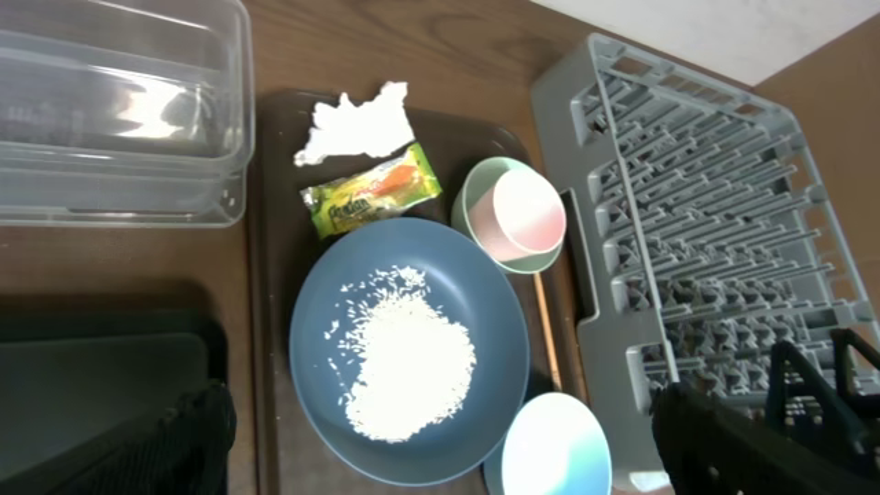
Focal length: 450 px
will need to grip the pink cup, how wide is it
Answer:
84 mm.
